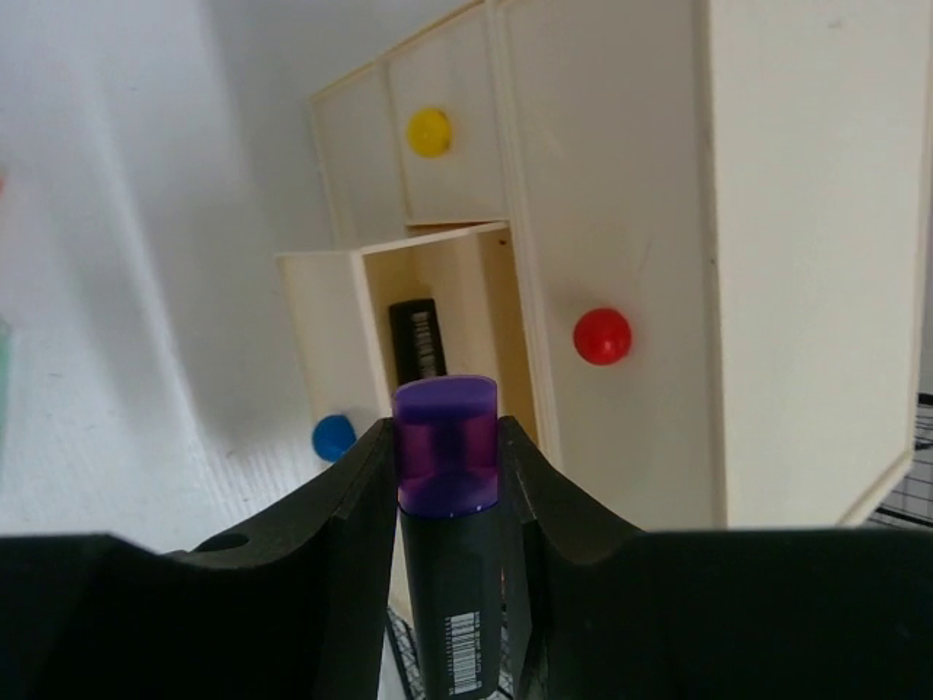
I'm about to grab the yellow knob @ (x=429, y=127). How wide is it? (Unit: centimeters)
1.8 cm.
Before I do anything, I need to know how wide the red knob @ (x=604, y=331) is. (Unit: centimeters)
1.9 cm.
